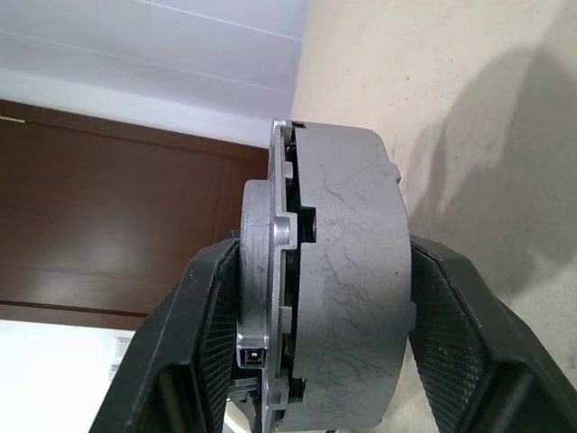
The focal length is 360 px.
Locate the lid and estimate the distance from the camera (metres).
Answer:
(257,297), 0.088 metres

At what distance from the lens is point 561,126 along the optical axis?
0.109 meters

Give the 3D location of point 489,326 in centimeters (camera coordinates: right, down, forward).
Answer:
(3.6, 2.0, 6.2)

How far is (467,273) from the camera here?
2.88 inches

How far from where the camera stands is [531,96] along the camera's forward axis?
122mm

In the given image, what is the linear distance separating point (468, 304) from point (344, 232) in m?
0.029

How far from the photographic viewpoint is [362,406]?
0.091m

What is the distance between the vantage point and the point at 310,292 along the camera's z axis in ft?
0.259

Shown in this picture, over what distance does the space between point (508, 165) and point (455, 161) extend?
3.3 centimetres

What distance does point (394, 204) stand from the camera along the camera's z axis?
3.45 inches

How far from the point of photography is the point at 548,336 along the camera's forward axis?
0.100 m

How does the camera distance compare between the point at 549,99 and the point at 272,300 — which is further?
the point at 549,99

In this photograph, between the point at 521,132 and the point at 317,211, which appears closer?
the point at 317,211

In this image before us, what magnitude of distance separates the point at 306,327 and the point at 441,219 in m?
0.109

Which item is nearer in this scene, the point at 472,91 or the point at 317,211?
the point at 317,211

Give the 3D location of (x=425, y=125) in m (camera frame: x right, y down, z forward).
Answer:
(0.074, -0.047, 0.186)

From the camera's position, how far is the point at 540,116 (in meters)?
0.117
